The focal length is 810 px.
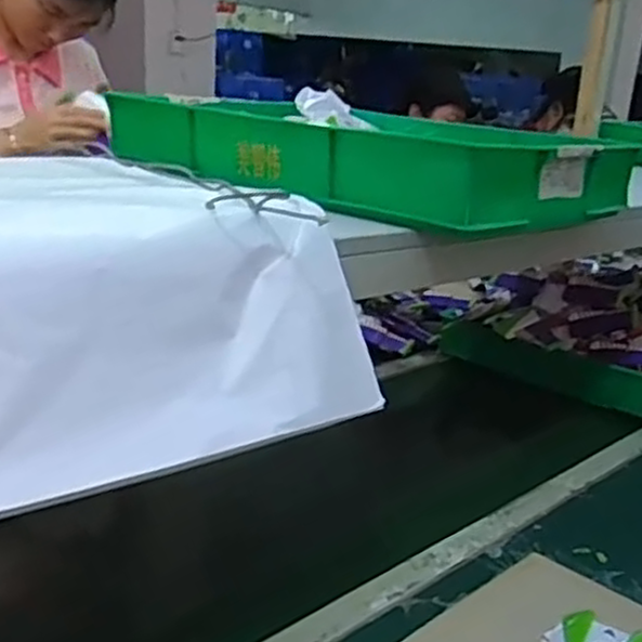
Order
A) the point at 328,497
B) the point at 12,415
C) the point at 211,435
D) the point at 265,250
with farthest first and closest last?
the point at 328,497 > the point at 265,250 > the point at 211,435 > the point at 12,415

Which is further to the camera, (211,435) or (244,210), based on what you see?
(244,210)

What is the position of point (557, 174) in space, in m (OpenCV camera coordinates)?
(0.237, -0.145, 0.805)

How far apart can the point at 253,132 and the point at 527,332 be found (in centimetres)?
71.7

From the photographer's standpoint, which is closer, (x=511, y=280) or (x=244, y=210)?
(x=244, y=210)

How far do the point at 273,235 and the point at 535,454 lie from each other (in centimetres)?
103.4

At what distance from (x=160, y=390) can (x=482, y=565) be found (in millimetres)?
509

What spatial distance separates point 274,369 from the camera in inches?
22.06

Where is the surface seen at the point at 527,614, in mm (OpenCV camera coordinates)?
(211, 299, 789)

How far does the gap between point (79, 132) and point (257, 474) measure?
2.792 ft

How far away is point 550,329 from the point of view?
55.41 inches

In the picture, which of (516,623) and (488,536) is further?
(488,536)

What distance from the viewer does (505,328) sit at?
4.644 ft

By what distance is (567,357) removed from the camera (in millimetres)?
1362

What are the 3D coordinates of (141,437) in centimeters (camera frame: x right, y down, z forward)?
(-11.1, 7.4, 50.7)

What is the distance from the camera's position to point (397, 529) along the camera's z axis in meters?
1.695

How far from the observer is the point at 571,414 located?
1397mm

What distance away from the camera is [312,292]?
1.961 feet

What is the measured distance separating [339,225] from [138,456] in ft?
1.206

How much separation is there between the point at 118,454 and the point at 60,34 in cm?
97.9

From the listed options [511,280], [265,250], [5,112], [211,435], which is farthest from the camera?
[511,280]

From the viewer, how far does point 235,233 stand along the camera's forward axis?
0.581 m

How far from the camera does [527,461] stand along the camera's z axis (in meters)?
1.506
